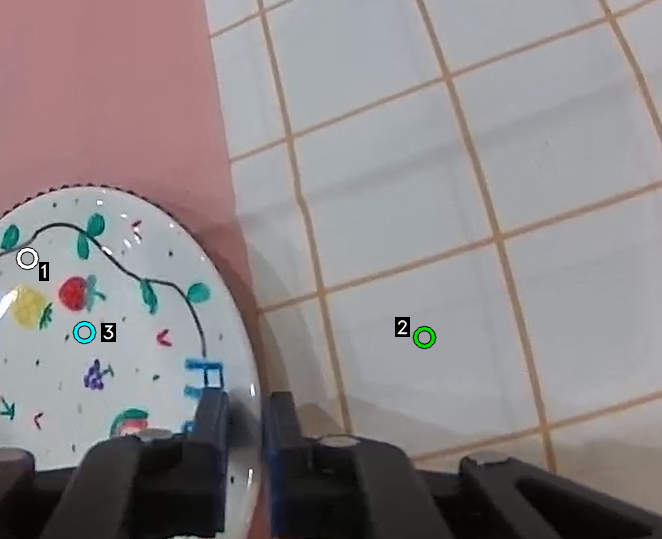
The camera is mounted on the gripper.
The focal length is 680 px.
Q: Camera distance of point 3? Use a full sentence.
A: Looking through the camera, point 3 is about 18.6 cm away.
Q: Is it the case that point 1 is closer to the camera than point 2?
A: no
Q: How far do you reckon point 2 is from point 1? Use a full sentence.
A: The estimated distance from point 1 to point 2 is 12.9 cm.
